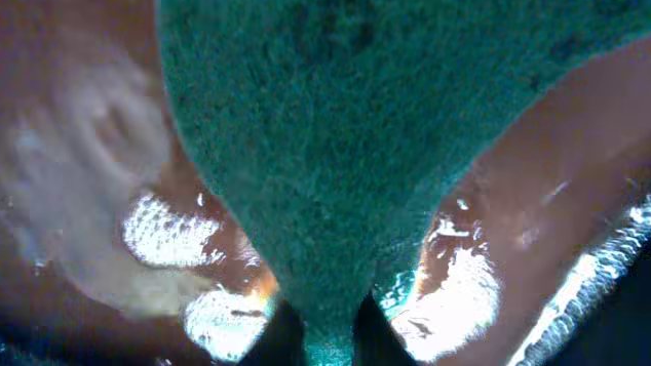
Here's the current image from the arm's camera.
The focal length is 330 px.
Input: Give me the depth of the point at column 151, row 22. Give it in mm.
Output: about 63 millimetres
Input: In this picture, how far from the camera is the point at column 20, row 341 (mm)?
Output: about 114 millimetres
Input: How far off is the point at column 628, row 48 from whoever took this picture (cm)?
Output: about 6.5 centimetres
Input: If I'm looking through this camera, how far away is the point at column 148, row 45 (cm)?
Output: about 6.6 centimetres
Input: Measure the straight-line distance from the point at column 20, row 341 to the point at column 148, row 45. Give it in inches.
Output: about 4.6 inches
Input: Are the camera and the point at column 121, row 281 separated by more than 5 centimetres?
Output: yes
